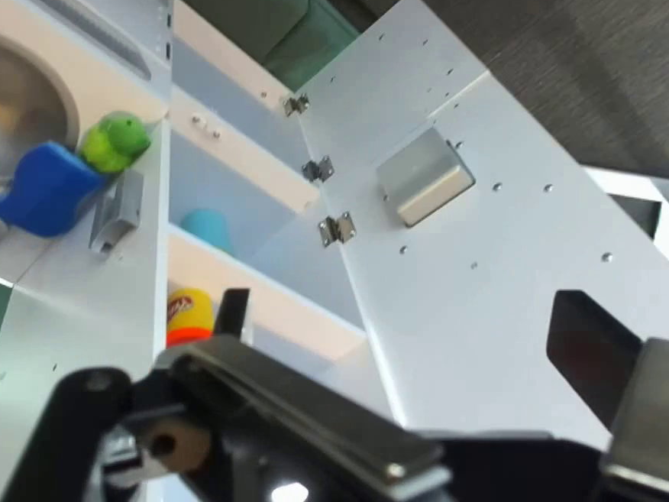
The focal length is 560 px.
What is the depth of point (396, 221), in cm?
64.6
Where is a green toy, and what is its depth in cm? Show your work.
Pixel: (116, 144)
Edges: (90, 165), (139, 120)
Size in pixels = sqrt((139 - 90)^2 + (165 - 120)^2) = 67 px
True size ≈ 6.4 cm
Depth = focal length * true size / size in pixels = 560 * 6.4 / 67 = 53.5 cm
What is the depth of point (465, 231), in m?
0.57
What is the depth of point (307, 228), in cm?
72.7
